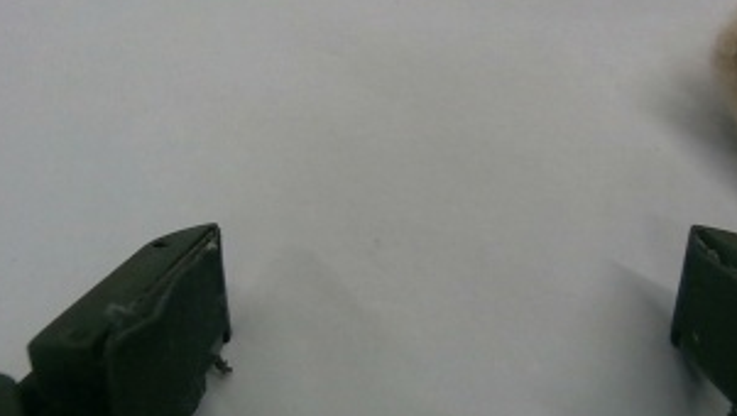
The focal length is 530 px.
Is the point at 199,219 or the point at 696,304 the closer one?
the point at 696,304

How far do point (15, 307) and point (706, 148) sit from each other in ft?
0.501

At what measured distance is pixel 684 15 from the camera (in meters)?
0.139

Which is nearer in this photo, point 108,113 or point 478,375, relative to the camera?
point 478,375

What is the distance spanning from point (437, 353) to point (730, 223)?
7.0 cm

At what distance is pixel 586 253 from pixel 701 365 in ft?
0.104

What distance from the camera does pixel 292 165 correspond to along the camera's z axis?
0.401 feet

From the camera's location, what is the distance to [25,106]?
0.135 meters

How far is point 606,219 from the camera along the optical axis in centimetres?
11.1

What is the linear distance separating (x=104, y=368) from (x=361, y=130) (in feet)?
0.262

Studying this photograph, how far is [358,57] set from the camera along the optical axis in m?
0.137

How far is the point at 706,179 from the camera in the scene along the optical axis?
0.375 ft

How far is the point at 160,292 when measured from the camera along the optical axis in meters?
0.071

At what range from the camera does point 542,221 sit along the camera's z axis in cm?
11.2

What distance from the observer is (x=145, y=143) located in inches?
5.03

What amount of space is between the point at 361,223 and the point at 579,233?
0.152 ft

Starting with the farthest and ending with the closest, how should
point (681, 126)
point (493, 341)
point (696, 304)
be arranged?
point (681, 126), point (493, 341), point (696, 304)

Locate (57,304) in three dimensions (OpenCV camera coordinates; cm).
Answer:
(-6.2, 1.9, 11.0)

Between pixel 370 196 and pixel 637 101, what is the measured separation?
7.0 cm

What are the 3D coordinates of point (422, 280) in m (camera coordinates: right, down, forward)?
(0.011, 0.015, 0.107)

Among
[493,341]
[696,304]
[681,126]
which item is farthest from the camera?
[681,126]

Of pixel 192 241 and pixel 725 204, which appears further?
pixel 725 204

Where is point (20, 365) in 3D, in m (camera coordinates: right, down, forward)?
(-0.065, 0.030, 0.104)
